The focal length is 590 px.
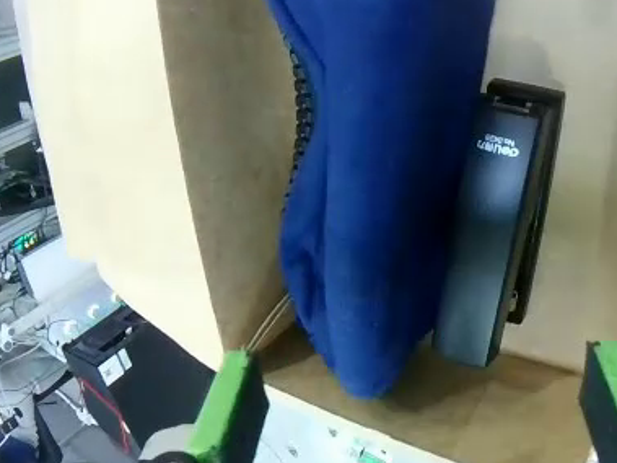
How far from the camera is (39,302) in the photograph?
1.96 metres

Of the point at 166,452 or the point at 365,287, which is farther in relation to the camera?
the point at 365,287

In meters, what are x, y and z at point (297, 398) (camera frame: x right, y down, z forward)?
(-0.007, 0.080, 0.274)

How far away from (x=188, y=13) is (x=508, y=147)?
0.451 feet

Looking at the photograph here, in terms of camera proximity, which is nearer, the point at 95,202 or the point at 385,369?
the point at 385,369

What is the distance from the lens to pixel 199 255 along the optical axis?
0.27m

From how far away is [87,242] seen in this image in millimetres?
389

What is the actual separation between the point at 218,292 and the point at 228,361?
0.477 ft

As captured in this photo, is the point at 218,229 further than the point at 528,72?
Yes

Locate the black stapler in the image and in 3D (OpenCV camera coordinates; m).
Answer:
[498, 222], at (0.068, -0.003, 0.201)

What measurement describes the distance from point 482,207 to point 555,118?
0.05m

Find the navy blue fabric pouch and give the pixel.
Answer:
(378, 100)

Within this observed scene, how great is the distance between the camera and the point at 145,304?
0.35 meters

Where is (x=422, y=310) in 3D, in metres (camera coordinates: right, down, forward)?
(0.047, 0.033, 0.239)

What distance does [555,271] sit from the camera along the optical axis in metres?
0.25

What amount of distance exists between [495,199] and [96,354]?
6.236ft

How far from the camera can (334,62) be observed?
173mm

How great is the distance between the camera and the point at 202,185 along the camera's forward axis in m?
0.26

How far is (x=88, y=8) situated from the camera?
26.2 centimetres
